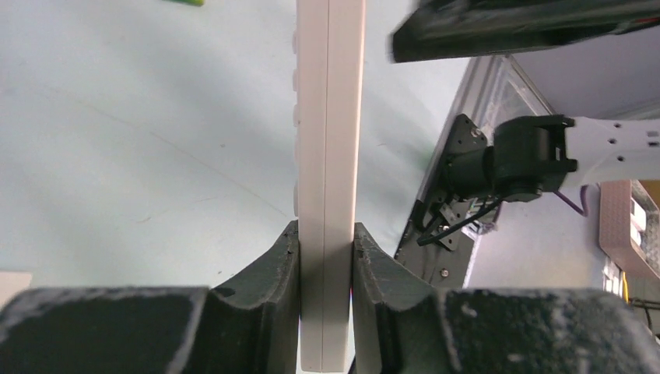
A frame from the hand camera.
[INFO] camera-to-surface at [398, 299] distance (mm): 69
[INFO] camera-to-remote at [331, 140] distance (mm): 102
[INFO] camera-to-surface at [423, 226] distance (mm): 421
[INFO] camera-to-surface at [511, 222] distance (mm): 531
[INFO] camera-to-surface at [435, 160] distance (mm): 463
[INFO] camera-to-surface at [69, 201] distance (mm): 246
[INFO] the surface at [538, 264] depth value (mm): 555
